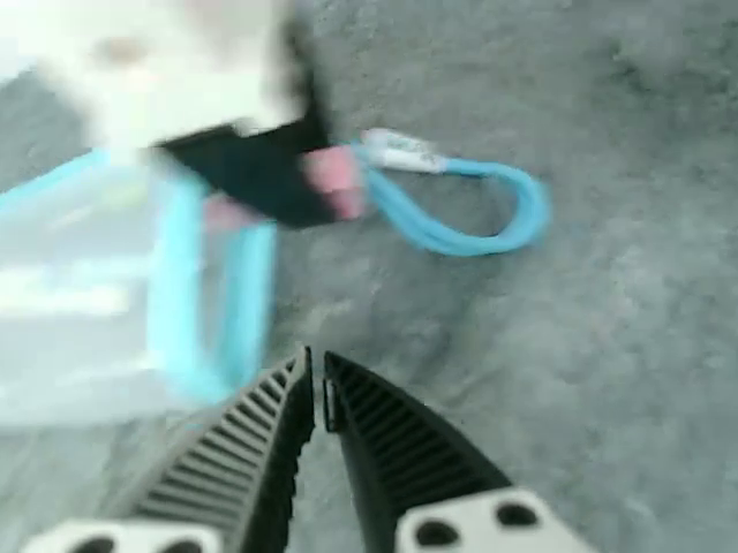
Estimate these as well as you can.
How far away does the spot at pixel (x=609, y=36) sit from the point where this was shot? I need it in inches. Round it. around 9 in
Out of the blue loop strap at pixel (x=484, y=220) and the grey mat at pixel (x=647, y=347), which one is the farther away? the blue loop strap
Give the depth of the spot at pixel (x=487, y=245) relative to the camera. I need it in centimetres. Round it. around 19 cm
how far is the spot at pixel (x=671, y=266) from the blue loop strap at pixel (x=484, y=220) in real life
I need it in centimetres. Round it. around 7 cm
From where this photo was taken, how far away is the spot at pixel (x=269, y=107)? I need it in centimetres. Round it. around 11 cm
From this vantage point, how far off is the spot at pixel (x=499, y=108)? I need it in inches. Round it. around 9 in
